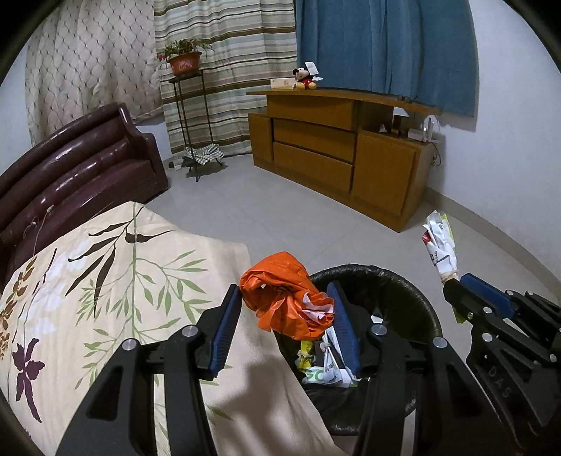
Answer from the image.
Report the depth value at the leaf-print cloth @ column 116, row 274.
Around 0.20 m
How far do you reckon the leaf-print cloth @ column 116, row 274 is from the plant stand @ column 183, row 117?
Around 2.00 m
Estimate depth: the spot at pixel column 264, row 192.
Around 1.49 m
hey which is further back, the crumpled orange plastic bag @ column 281, row 295 or the spot at pixel column 232, row 68
The spot at pixel column 232, row 68
Can you tell if the black bin @ column 414, row 291 is closer to the camera than the wooden cabinet @ column 337, row 154? Return a boolean.
True
I need the actual distance from the black bin @ column 414, row 291 to the crumpled orange plastic bag @ column 281, row 295, not the on-screen one.
Around 0.25 m
